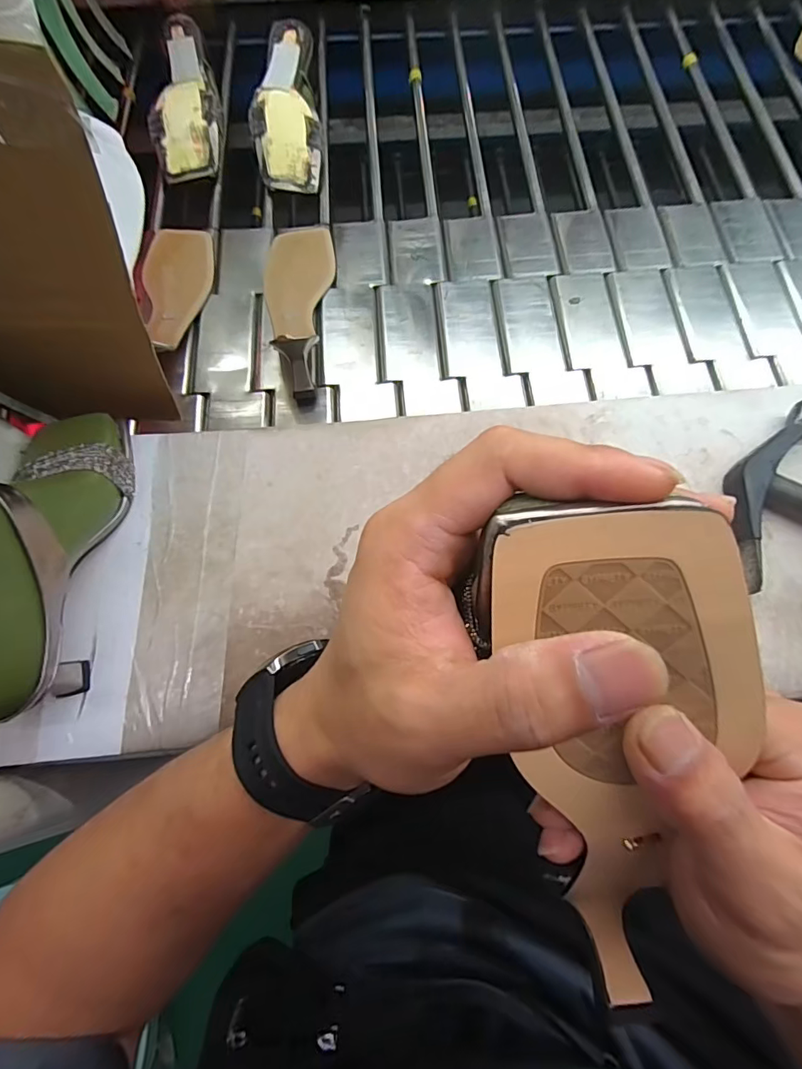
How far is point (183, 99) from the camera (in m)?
0.551
